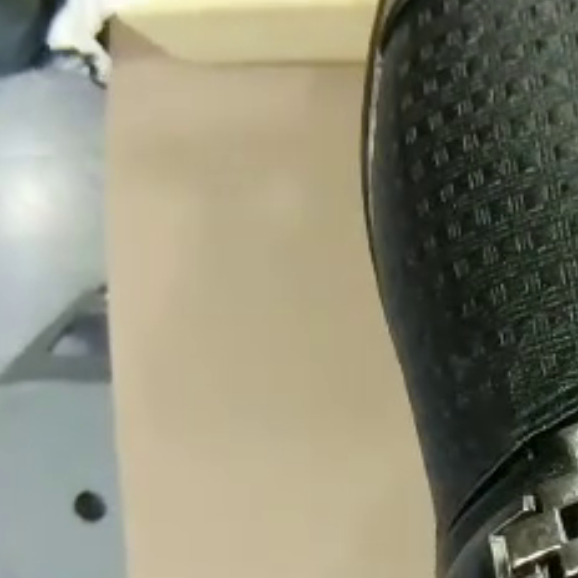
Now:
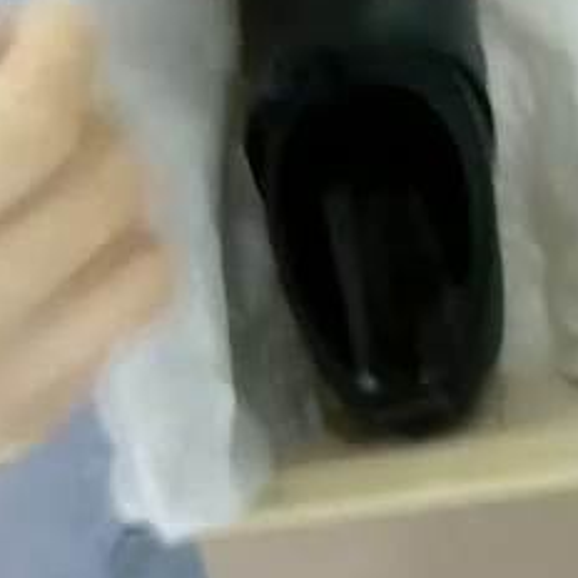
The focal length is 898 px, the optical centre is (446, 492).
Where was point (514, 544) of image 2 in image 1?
hidden
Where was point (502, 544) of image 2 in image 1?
hidden
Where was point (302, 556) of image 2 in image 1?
[236, 239]
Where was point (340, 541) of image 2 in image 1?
[284, 224]
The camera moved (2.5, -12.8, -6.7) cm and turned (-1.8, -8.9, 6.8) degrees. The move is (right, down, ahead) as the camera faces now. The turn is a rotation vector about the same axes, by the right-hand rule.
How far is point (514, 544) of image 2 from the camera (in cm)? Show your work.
In image 1: hidden, so can't triangulate
Depth by eye ~ 39.2 cm
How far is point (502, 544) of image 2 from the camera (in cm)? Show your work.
In image 1: hidden, so can't triangulate
Depth by eye ~ 39.2 cm
